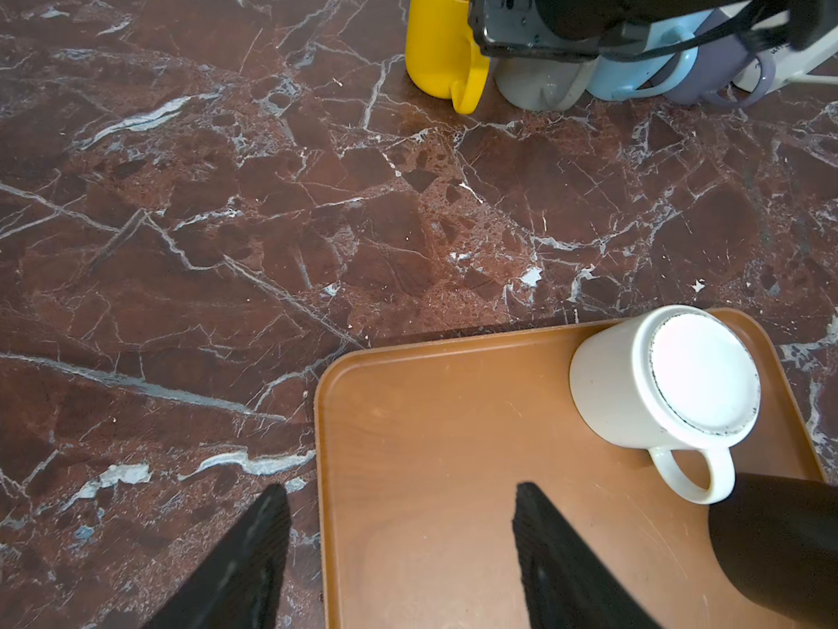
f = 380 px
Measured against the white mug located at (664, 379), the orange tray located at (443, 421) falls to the left in the image.
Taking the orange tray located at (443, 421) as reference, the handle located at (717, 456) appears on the right side in the photo.
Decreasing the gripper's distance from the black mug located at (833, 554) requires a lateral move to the right.
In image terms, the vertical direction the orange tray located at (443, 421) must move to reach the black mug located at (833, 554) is down.
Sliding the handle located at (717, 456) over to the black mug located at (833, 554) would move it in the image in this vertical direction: down.
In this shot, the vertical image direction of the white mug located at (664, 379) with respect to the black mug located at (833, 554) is up.
